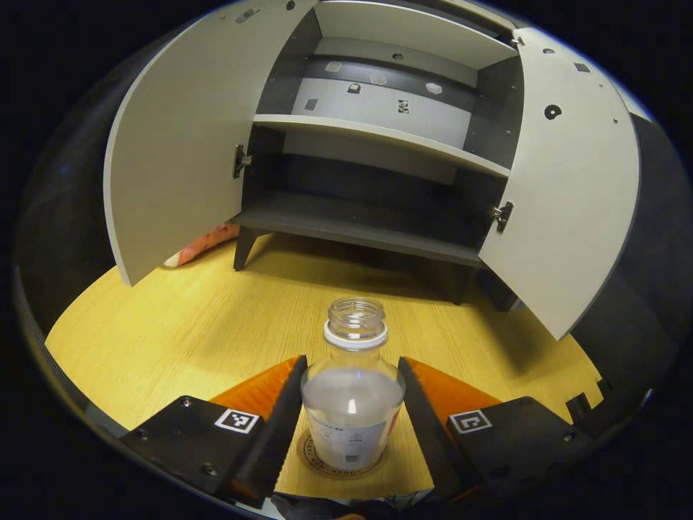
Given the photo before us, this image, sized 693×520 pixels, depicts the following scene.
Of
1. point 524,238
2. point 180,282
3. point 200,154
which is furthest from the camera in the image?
point 180,282

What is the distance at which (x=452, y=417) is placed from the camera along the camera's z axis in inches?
2.49

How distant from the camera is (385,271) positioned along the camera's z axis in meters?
0.502

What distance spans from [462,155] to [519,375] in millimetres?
415

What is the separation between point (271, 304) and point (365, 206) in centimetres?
32.7

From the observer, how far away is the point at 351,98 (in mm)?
483

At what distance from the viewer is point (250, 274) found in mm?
409

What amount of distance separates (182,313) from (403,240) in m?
0.382

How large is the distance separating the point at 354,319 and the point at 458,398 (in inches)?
2.79

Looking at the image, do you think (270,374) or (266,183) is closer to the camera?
(270,374)

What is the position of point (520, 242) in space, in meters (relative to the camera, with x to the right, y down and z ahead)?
(0.252, -0.031, 0.267)

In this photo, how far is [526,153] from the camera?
25.1 cm

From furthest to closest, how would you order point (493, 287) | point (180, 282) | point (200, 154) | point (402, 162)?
point (402, 162) → point (493, 287) → point (180, 282) → point (200, 154)

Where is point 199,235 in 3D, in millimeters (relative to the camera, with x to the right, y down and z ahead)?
(-187, -35, 250)

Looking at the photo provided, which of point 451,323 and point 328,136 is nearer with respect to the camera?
point 451,323

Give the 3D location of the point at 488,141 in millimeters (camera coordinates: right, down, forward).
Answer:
(331, -323, 402)

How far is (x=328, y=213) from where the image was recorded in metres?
0.424

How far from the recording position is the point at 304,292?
0.392 metres

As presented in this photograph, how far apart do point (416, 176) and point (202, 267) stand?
0.564 m

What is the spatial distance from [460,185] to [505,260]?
29.2 cm

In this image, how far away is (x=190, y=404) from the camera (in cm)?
6.1

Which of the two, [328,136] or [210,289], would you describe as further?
[328,136]

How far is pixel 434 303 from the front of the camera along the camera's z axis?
0.419 m
